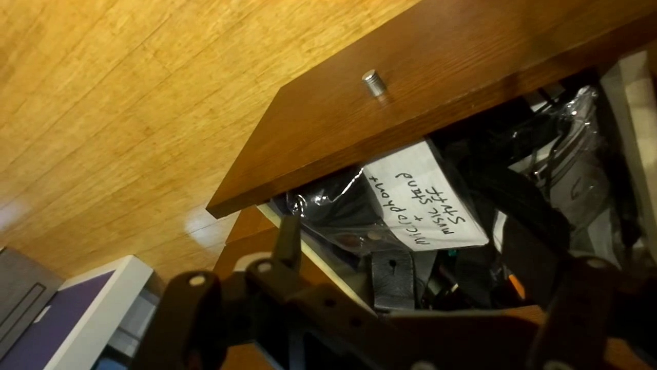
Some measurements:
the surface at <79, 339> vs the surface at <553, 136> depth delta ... 6 feet.
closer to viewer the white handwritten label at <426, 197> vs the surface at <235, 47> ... The white handwritten label at <426, 197>.
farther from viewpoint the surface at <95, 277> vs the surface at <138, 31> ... The surface at <95, 277>.
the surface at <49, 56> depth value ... 5 feet.
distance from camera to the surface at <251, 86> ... 5 feet.
